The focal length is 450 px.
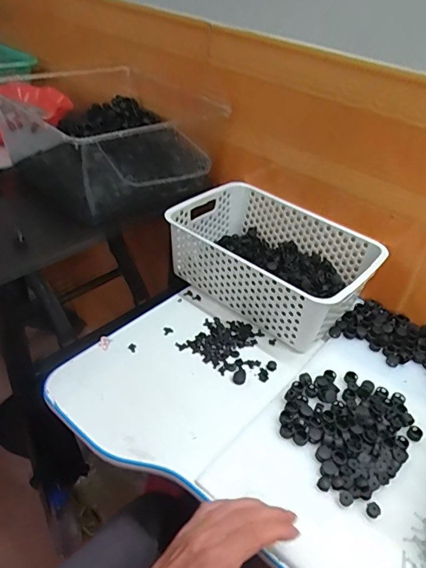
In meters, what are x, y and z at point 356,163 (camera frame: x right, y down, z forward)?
(0.228, -0.193, 0.720)

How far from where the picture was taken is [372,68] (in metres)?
0.582

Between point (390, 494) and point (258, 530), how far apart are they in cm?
17.7

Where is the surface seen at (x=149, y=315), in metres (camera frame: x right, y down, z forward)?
(-0.098, 0.048, 0.695)

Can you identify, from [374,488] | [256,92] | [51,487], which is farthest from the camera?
[51,487]

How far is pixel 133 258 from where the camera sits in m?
0.792

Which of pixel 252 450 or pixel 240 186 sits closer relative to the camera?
pixel 252 450

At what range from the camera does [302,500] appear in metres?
0.478

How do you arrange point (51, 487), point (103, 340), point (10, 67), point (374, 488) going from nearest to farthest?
1. point (374, 488)
2. point (103, 340)
3. point (51, 487)
4. point (10, 67)

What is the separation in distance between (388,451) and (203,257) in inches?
14.39

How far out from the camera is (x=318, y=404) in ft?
1.853

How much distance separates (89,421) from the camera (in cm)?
53.7

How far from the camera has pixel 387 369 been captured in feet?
2.085

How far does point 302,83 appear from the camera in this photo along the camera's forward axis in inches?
26.07

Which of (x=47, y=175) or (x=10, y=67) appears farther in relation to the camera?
(x=10, y=67)

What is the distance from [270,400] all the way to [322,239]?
31.3 centimetres

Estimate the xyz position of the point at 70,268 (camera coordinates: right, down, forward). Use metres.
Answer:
(-0.286, -0.032, 0.905)

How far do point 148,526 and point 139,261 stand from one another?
1.396 feet

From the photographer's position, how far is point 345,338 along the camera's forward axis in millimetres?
676

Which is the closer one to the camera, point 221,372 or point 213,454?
point 213,454

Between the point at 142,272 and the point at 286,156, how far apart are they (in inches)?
13.25

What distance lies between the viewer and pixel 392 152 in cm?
66.4

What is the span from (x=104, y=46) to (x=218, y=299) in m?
0.820
